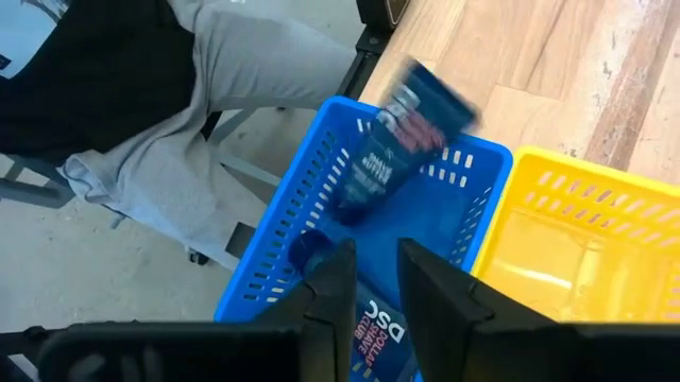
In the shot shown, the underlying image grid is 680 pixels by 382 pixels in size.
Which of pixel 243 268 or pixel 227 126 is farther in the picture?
pixel 227 126

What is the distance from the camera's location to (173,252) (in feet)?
3.800

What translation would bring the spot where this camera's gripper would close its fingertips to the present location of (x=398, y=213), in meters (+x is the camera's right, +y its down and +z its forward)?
(0.029, -0.005, 0.129)

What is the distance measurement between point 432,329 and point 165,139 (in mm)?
612

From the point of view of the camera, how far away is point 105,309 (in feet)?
3.844

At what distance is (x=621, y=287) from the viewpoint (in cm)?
19.5

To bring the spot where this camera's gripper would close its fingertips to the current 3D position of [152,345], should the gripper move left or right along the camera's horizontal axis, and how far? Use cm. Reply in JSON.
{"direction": "left", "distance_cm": 3.0}

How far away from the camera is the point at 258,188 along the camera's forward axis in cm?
112.0

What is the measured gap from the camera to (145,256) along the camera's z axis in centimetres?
118.4

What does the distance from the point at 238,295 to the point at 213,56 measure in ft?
1.796

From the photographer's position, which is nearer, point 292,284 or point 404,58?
point 292,284

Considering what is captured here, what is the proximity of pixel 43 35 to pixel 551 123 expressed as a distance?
23.52 inches

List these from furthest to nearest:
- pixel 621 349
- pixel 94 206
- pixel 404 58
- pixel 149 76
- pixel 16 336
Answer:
pixel 94 206, pixel 149 76, pixel 16 336, pixel 404 58, pixel 621 349

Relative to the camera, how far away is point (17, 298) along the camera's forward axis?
1286 mm

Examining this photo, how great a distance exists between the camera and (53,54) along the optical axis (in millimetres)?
457

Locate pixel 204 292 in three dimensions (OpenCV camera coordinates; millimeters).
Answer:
(-437, 315, 1092)

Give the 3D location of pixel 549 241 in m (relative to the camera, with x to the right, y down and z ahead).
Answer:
(0.127, 0.029, 0.210)

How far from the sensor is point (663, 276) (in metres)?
0.190

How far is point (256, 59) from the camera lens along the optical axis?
619mm

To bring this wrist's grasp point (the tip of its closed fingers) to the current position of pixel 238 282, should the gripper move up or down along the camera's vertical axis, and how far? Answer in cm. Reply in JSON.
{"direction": "down", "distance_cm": 3.2}

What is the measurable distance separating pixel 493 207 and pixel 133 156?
22.62 inches

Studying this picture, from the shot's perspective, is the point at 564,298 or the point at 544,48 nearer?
the point at 564,298

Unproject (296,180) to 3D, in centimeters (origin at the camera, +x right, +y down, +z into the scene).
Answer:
(-2.7, -0.8, 20.8)

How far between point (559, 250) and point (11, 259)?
1843 millimetres

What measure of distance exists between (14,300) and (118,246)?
48.5cm

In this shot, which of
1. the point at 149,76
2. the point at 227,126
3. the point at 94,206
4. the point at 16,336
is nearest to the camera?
the point at 16,336

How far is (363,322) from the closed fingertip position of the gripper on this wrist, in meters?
0.089
